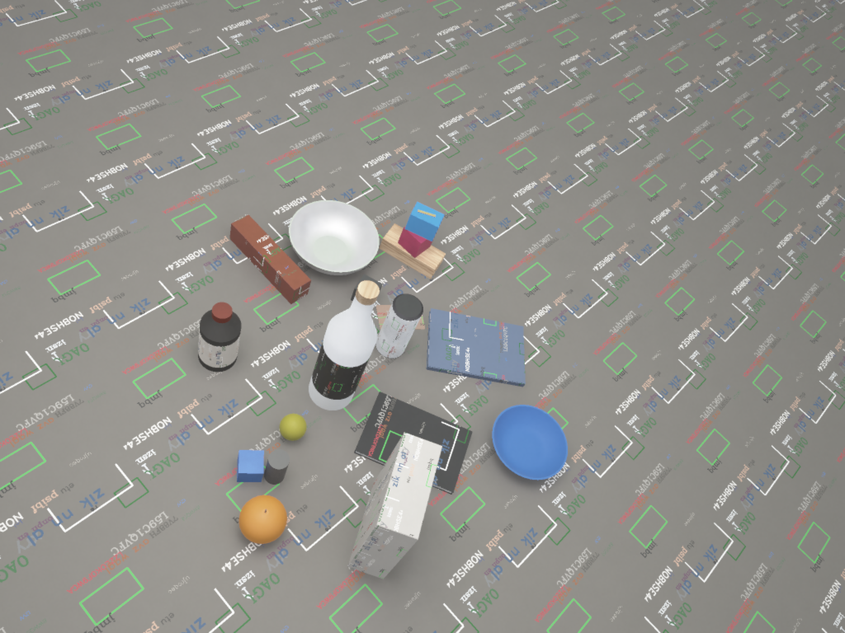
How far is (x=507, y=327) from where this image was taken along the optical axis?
1432 mm

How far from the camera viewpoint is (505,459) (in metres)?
1.28

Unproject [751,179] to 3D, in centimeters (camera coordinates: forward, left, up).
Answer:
(191.4, -83.1, 34.7)

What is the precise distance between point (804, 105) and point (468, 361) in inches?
57.84

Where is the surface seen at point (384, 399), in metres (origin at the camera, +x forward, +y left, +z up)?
(1.279, 0.065, -0.140)

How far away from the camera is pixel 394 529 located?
0.97m

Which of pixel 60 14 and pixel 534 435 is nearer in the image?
pixel 534 435

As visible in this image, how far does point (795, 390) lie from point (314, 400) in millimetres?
996

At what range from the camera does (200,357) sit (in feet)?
4.00

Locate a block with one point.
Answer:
(418,263)

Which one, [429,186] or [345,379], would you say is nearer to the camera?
[345,379]

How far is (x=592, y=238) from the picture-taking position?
164.2cm

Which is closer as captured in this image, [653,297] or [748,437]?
[748,437]

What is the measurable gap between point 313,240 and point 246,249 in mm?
133

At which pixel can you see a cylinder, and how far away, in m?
[276, 466], 1.110 m

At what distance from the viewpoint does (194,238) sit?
1364 mm

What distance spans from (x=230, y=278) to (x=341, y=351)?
34.6 centimetres

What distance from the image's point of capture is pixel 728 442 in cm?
144.1

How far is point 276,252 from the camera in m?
1.34
